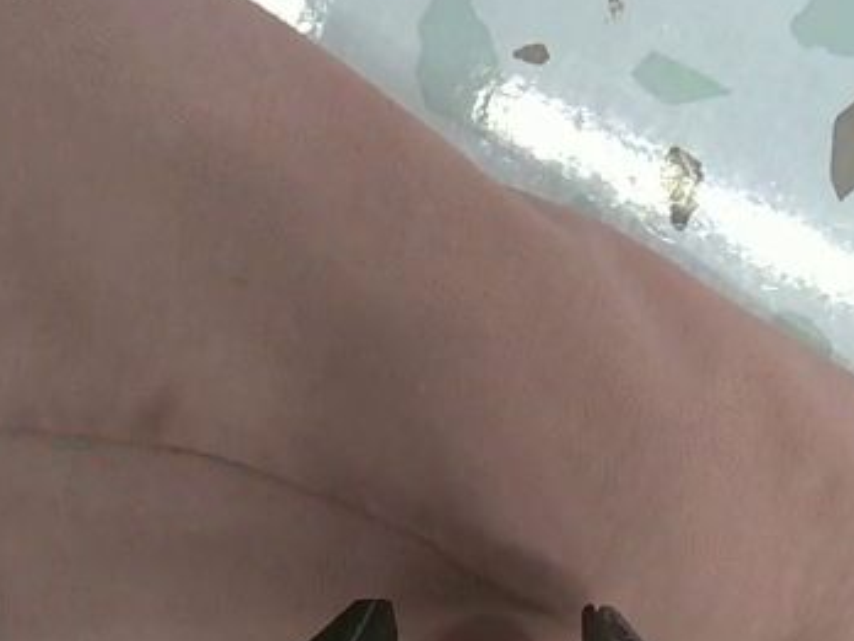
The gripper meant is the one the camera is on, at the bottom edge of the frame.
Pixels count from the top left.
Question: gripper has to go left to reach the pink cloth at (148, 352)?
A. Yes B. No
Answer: A

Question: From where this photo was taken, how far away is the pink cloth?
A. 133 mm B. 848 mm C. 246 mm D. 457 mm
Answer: A

